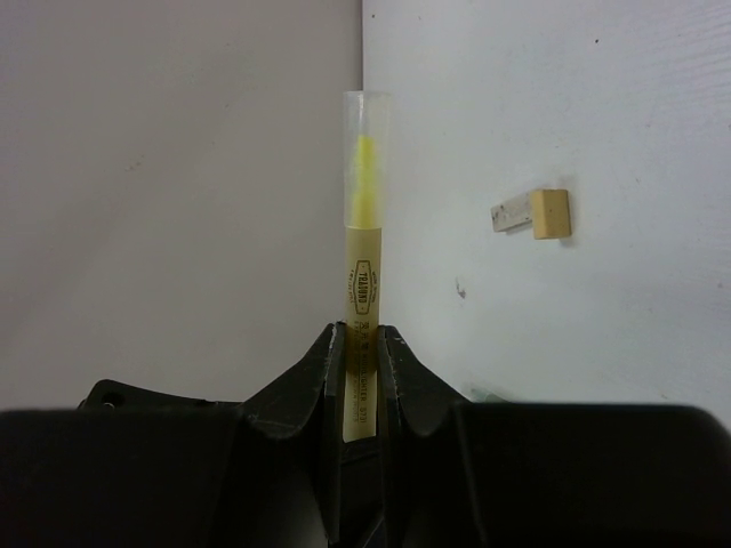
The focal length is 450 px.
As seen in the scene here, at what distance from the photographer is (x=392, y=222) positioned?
1.905 feet

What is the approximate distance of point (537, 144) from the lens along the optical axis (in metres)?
0.325

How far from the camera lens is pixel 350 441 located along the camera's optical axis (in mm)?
148

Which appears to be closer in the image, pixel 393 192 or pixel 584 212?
pixel 584 212

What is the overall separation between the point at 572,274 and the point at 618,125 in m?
0.097

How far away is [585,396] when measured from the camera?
0.970ft

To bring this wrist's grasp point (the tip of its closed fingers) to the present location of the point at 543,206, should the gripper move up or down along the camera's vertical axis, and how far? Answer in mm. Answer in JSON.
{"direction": "up", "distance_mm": 64}

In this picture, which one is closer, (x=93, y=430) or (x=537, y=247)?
(x=93, y=430)

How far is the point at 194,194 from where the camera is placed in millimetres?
608

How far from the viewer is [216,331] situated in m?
0.650

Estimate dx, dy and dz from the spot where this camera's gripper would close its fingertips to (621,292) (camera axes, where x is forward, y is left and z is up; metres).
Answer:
(0.117, -0.155, 0.008)

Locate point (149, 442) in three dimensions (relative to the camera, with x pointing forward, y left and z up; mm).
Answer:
(32, 15, -12)

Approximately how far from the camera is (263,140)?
630mm

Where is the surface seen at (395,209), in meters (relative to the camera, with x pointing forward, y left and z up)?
(0.571, -0.043, 0.079)

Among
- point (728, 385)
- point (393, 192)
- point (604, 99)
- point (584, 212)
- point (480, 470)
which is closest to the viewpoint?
point (480, 470)

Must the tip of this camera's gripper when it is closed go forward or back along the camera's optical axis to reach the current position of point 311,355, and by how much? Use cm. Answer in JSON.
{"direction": "back", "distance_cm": 3.6}

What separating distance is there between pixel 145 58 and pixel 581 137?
20.76 inches

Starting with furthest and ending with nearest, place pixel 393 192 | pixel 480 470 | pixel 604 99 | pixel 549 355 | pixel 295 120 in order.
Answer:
pixel 295 120, pixel 393 192, pixel 549 355, pixel 604 99, pixel 480 470

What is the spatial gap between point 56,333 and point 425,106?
535 mm

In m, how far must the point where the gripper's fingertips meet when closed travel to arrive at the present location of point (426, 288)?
0.362

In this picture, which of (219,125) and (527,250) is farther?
(219,125)

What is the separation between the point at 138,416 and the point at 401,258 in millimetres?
535

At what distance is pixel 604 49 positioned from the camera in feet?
0.875

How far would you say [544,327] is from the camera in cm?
32.9

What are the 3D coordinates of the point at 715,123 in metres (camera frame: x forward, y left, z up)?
(0.212, -0.169, 0.071)

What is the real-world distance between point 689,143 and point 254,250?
0.534 metres

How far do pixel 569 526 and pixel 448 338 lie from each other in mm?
444
